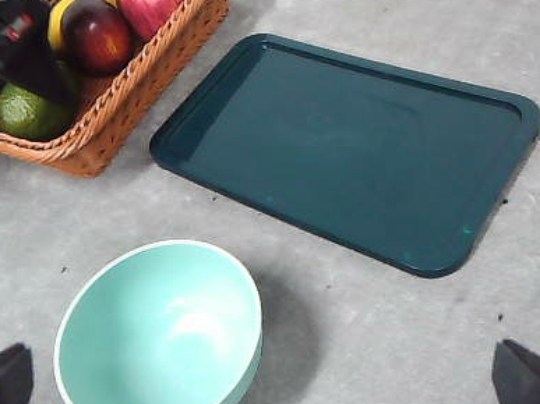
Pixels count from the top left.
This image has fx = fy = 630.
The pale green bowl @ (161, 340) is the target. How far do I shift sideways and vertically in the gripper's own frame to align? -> Left 65 millimetres, down 150 millimetres
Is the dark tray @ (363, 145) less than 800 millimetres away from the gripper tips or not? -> Yep
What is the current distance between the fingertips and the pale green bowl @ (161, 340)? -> 291 millimetres
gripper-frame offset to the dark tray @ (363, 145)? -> Right 75 millimetres, down 51 millimetres, forward 347 millimetres
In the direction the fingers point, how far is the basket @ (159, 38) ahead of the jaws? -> 419 millimetres
